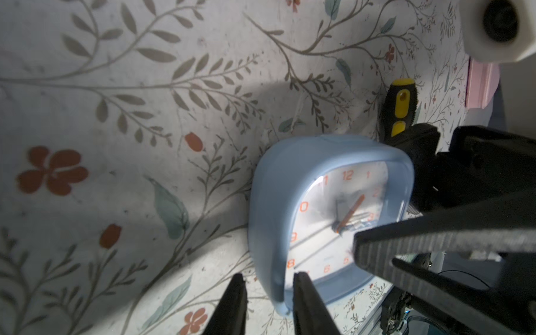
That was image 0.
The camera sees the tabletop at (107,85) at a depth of 2.7 inches.
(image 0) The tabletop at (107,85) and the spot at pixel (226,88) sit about 1.8 inches from each other.
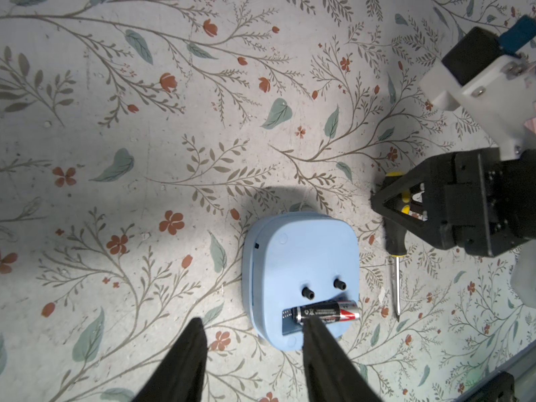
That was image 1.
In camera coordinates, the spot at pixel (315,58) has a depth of 8.3 inches.
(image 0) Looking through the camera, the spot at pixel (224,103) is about 3.8 inches away.
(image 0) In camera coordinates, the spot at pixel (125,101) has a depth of 2.9 inches.
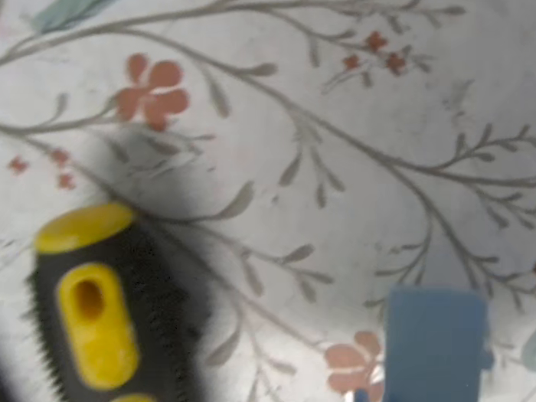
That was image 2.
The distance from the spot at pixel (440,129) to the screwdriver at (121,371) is 3.1 inches.
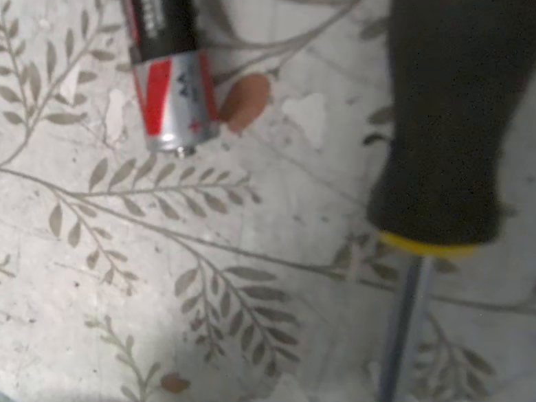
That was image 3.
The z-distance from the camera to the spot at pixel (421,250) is 3.1 inches.
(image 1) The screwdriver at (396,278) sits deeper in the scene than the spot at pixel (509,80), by 4.0 inches.
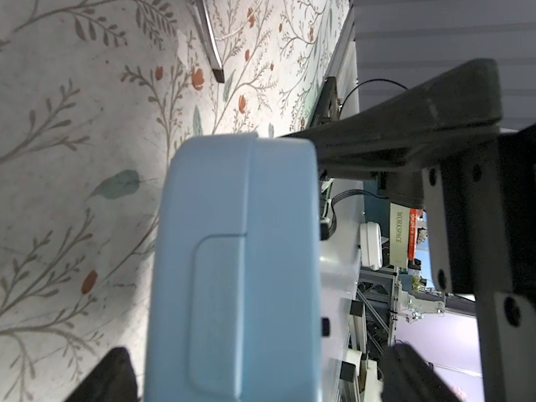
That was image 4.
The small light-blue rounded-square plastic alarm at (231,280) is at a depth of 3.0 inches.
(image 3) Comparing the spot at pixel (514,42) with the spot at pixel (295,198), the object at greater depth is the spot at pixel (295,198).
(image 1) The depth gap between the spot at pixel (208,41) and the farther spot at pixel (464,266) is 6.5 inches.
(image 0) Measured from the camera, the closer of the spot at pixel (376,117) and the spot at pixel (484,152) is the spot at pixel (484,152).
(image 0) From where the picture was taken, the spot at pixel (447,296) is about 3.1 inches away.
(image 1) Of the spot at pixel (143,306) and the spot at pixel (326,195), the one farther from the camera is the spot at pixel (326,195).
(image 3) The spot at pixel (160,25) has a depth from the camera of 2.9 inches.
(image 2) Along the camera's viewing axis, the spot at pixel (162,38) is 4.5 inches out.
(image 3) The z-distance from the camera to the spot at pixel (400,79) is 2.9 inches.
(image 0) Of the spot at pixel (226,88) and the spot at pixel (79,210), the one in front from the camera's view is the spot at pixel (79,210).
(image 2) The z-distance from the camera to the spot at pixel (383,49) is 4.1 inches.
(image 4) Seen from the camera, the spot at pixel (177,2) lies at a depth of 6.4 inches.
